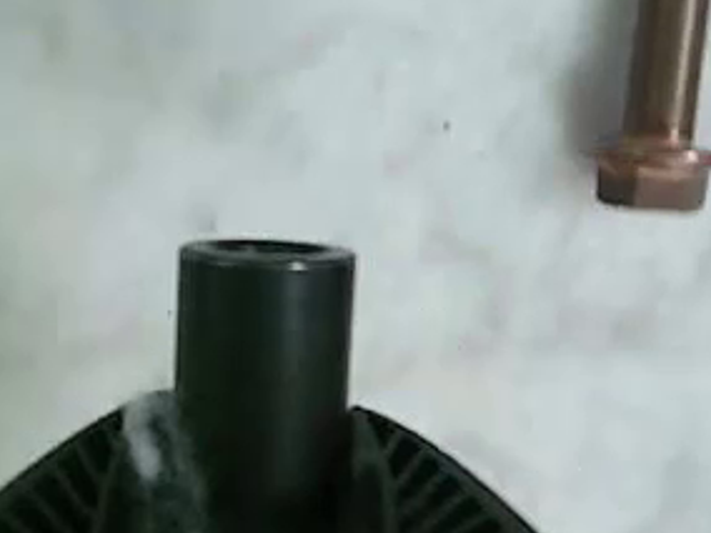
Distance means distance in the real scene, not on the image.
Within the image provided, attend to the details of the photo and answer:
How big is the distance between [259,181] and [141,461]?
68 millimetres

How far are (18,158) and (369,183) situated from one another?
5.5cm

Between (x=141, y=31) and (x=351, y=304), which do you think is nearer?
(x=351, y=304)

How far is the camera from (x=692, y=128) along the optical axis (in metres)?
0.167

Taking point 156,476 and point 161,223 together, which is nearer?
point 156,476

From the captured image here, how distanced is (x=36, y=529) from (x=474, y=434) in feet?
0.308

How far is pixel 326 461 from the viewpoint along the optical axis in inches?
4.75

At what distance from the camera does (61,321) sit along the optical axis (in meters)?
0.181

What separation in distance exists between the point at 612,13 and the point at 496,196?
32 mm

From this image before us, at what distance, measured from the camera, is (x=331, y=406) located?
12.0cm

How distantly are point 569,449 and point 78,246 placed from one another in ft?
0.284

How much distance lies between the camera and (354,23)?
171mm

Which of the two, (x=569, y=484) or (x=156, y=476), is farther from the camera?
(x=569, y=484)

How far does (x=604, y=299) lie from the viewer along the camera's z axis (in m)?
0.183

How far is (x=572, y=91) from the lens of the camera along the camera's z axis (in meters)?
0.174

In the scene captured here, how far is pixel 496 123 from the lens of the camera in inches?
6.92

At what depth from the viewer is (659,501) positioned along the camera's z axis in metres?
0.191

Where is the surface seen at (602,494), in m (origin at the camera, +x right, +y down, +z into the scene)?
(0.041, 0.038, 0.191)

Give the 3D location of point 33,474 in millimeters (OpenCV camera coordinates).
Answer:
(-33, 21, 114)

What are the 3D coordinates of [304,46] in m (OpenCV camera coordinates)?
(-0.008, -0.034, 0.172)
